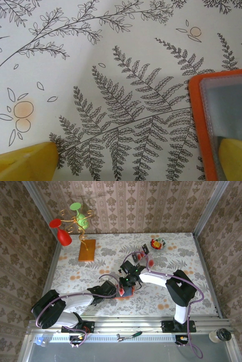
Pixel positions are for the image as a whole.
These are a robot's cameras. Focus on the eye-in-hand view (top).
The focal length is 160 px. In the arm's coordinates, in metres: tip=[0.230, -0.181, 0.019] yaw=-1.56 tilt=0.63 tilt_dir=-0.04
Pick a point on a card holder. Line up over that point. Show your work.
Card holder: at (233, 110)
Spot straight below the gripper: (137, 146)
Gap right in the picture ≈ 0.060 m
Gap up in the picture ≈ 0.021 m
Picture right, in the arm's axes = (cos(yaw), sin(yaw)) = (cos(-1.56), sin(-1.56)) = (0.011, -1.000)
Picture up, in the arm's axes = (-sin(yaw), cos(yaw)) = (1.000, 0.011)
Move = gap right · picture right + gap up · picture up = 0.060 · (0.011, -1.000) + 0.021 · (1.000, 0.011) = (0.022, -0.060) m
Goal = tip + move = (0.230, -0.181) + (0.022, -0.060) = (0.252, -0.241) m
Length of the move = √(0.022² + (-0.060)²) = 0.064 m
Lined up to begin with (within 0.02 m)? 0.064 ≥ 0.02, so no
